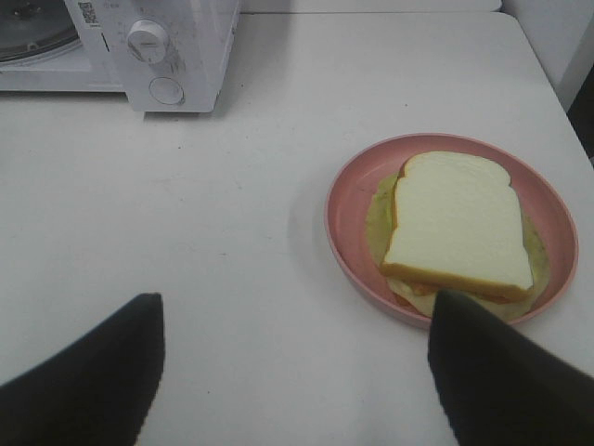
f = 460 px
At what distance from the camera does the plate located at (348, 218) appear?
1) 841 millimetres
2) 432 millimetres
2
At what distance from the camera does point (266, 227) appear?
1) 240 millimetres
2) 436 millimetres
3) 793 millimetres
2
At what distance from the camera does point (10, 259) appear?
1) 421 millimetres
2) 816 millimetres
3) 217 millimetres
1
At what distance from the camera does point (125, 269) appear?
1) 410 millimetres
2) 259 millimetres
3) 103 millimetres
4) 163 millimetres
1
At what distance from the camera does the sandwich located at (457, 233) appear?
1) 363 millimetres
2) 221 millimetres
1
At what distance from the camera does point (526, 111) appear?
1) 537 millimetres
2) 280 millimetres
1
